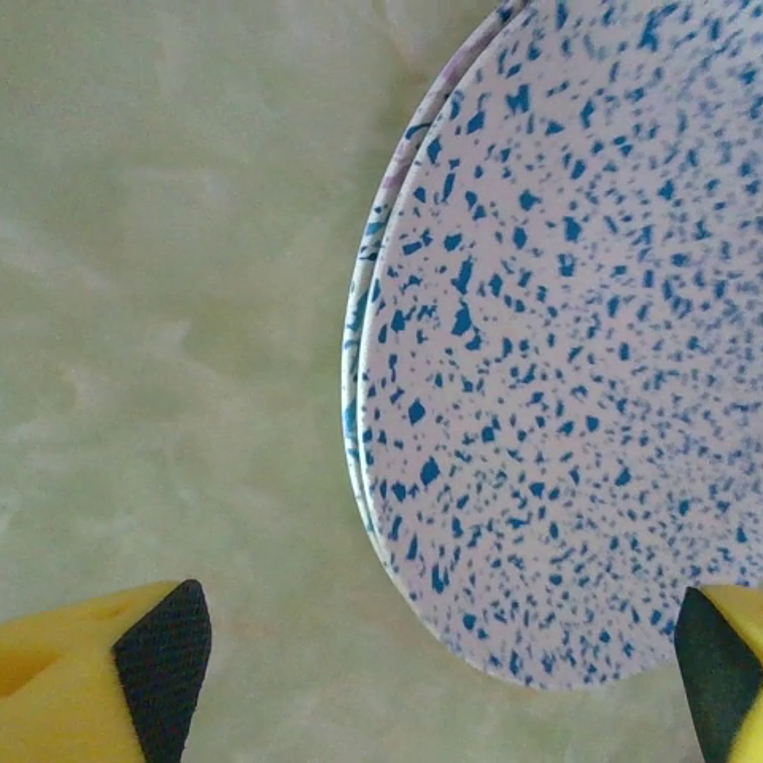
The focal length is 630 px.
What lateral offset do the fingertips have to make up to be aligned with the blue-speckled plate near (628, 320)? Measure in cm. Roughly 5.9 cm right for the blue-speckled plate near (628, 320).
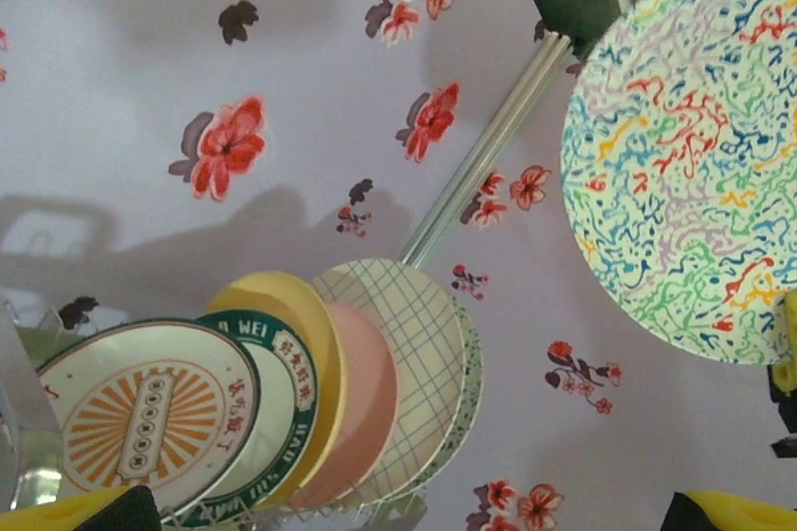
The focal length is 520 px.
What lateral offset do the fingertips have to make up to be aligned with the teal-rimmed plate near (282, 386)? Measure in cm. Roughly 10.5 cm left for the teal-rimmed plate near (282, 386).
